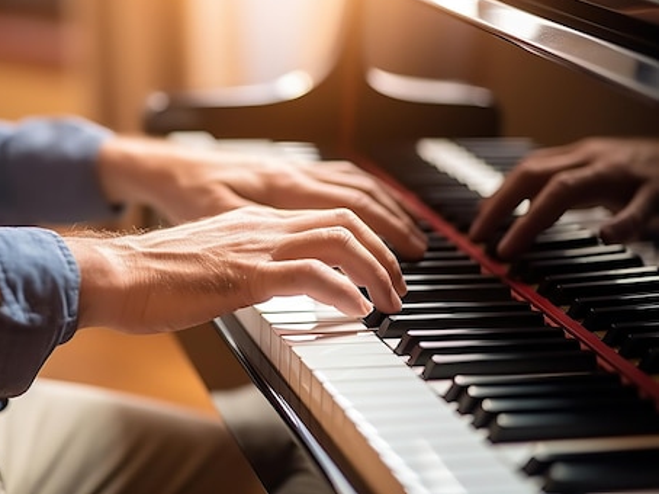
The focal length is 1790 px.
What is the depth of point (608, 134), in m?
1.040
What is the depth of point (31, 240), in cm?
91.9
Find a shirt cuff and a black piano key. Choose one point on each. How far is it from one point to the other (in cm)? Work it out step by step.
Shirt cuff: pixel (25, 304), depth ≈ 90.2 cm
Black piano key: pixel (507, 363), depth ≈ 93.0 cm
Offset in the image plane ≈ 24.9 cm
Depth offset = 93.0 − 90.2 = 2.8 cm
Distance = √(offset in the image plane² + depth offset²) = √(24.9² + 2.8²) = 25.1 cm
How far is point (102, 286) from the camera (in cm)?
93.1
